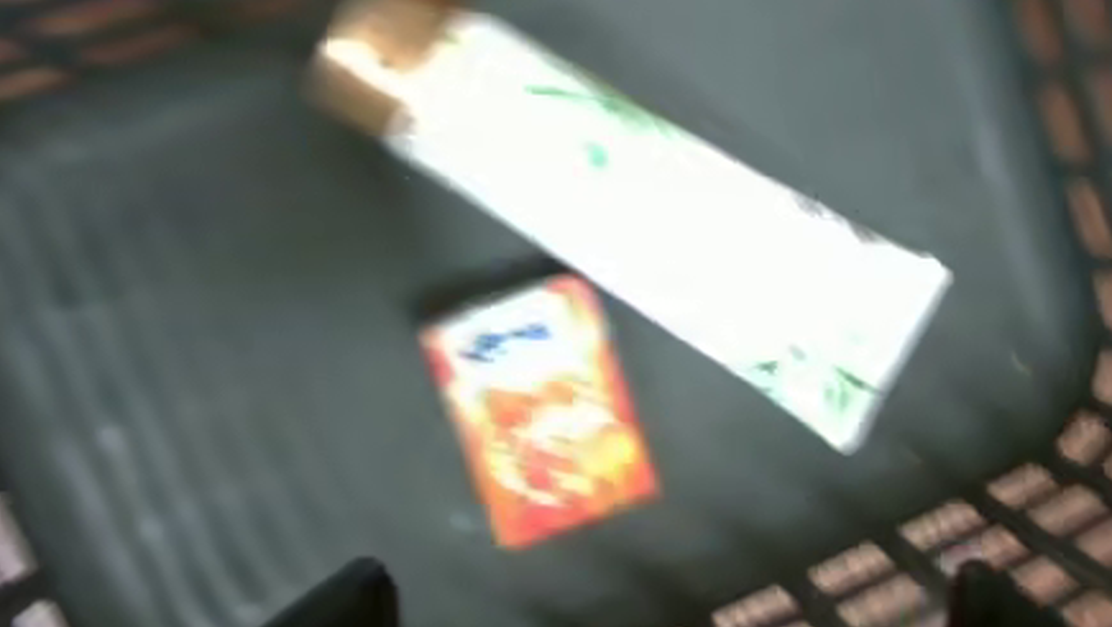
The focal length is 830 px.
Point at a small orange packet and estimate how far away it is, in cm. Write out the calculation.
Location: (540, 405)
Edge pixels: (499, 291), (584, 522)
Size in pixels = √((584 − 499)² + (522 − 291)²) = 246 px
Real size ≈ 7.8 cm
Distance = focal length × real size / size in pixels = 830 × 7.8 / 246 = 26.3 cm
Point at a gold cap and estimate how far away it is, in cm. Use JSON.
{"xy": [384, 49], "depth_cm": 22.4}
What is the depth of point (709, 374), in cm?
29.6
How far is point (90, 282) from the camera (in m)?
0.258
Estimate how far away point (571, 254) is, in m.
0.257
